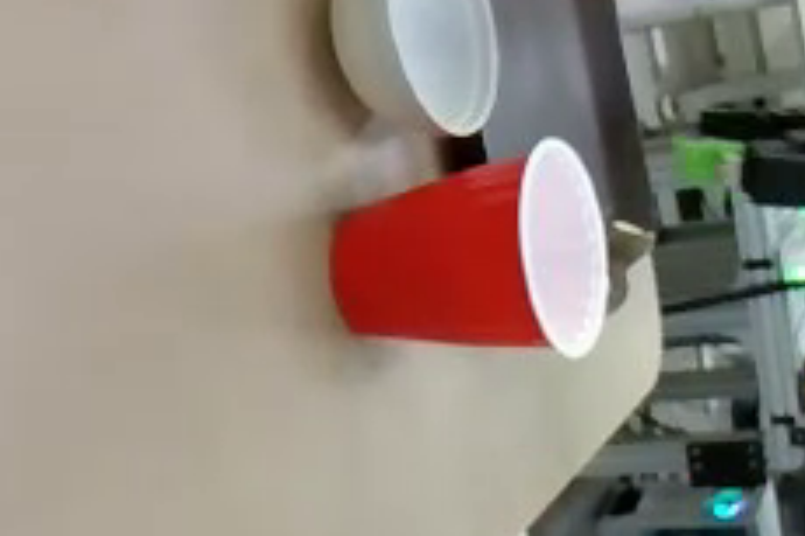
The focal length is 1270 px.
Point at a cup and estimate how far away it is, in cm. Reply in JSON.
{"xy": [484, 257], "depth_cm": 53.4}
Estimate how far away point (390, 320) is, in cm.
58.1
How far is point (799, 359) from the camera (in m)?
2.274
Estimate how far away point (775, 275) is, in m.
2.192
